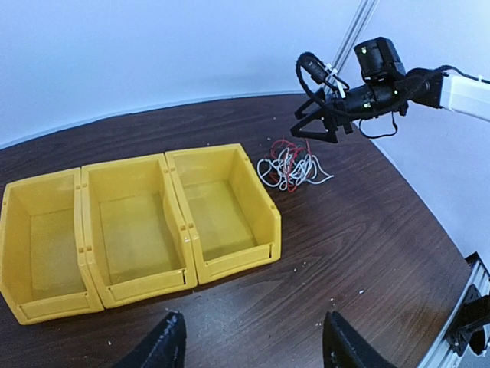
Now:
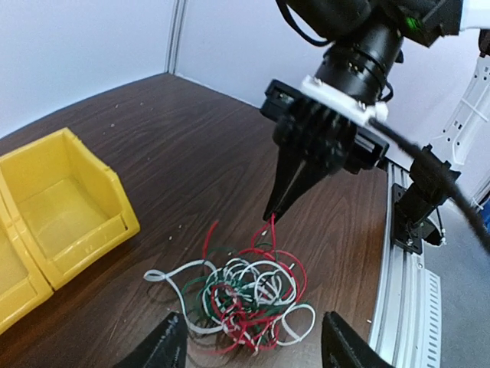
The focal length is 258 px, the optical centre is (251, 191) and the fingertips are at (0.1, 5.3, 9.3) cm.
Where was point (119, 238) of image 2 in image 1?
[262, 262]
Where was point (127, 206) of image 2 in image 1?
[278, 241]
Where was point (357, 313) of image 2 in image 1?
out of view
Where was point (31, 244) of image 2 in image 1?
[197, 250]
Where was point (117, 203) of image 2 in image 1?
[271, 235]
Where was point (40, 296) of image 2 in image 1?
[187, 285]
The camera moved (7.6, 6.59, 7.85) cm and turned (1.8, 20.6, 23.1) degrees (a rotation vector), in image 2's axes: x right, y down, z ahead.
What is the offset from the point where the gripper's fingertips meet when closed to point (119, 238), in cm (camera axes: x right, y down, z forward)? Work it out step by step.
In image 1: (262, 262)
Lens distortion: too large to triangulate
Estimated depth: about 24.8 cm
Right of the camera: about -14.0 cm
Down from the camera: about 5.0 cm
Offset = (right, down, depth) - fingertips = (-14.0, 5.0, 24.8) - (0.1, 5.3, 9.3) = (-14.1, -0.3, 15.5) cm
If I closed now, would that point be between the fingertips? no
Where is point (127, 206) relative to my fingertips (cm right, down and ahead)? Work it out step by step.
In image 1: (278, 241)
Lens distortion: too large to triangulate
Estimated depth: about 25.7 cm
Right of the camera: about -13.4 cm
Down from the camera: about 1.6 cm
Offset = (right, down, depth) - fingertips = (-13.4, 1.6, 25.7) - (0.1, 5.3, 9.3) = (-13.5, -3.7, 16.4) cm
If I closed now, would that point be between the fingertips? no
